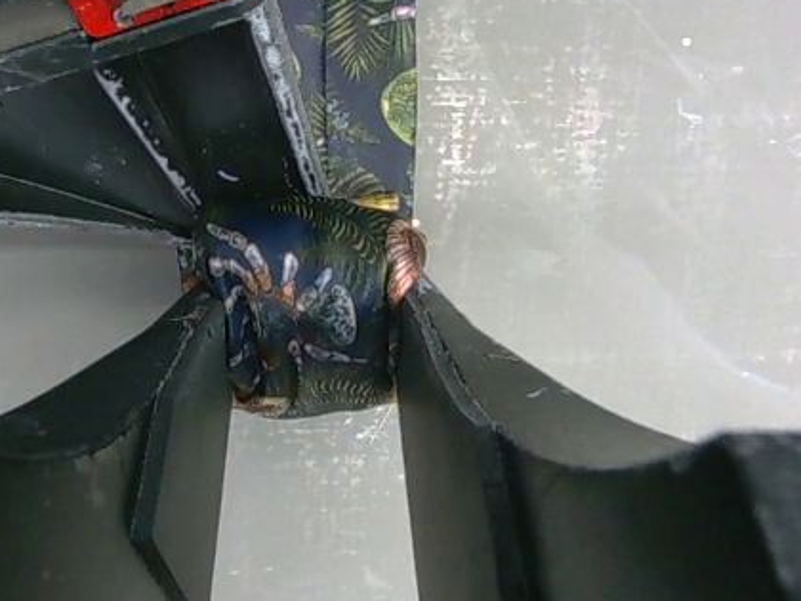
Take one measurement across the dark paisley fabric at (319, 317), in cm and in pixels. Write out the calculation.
Actual size ≈ 4.0 cm
Opposite edges: (303, 198), (333, 409)
Size in the image = sqrt((333 - 303)^2 + (409 - 198)^2) = 213 px
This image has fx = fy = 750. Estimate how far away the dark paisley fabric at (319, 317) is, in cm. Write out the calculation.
Depth = focal length * actual size / size in the image = 750 * 4.0 / 213 = 14.1 cm
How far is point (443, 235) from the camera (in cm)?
17.2
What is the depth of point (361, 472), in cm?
18.4
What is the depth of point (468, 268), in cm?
17.4
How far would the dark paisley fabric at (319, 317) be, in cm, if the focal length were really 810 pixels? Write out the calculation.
Depth = focal length * actual size / size in the image = 810 * 4.0 / 213 = 15.2 cm
